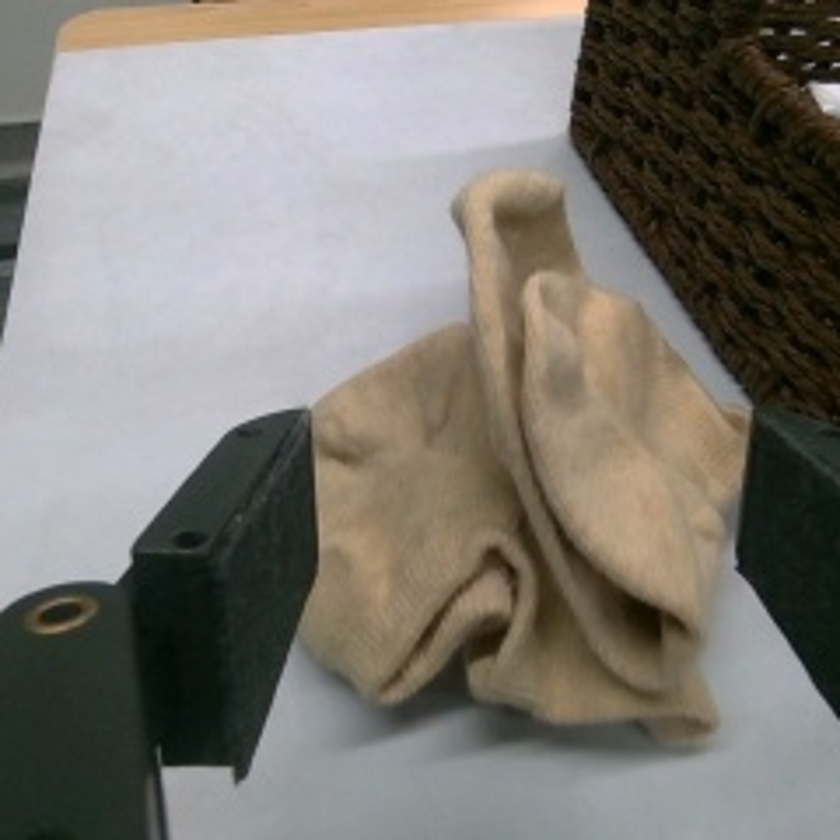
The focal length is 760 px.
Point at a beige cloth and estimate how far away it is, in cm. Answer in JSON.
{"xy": [530, 449], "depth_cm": 13.6}
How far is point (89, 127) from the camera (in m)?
0.298
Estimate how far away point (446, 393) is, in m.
0.171
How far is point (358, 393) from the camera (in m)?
0.179
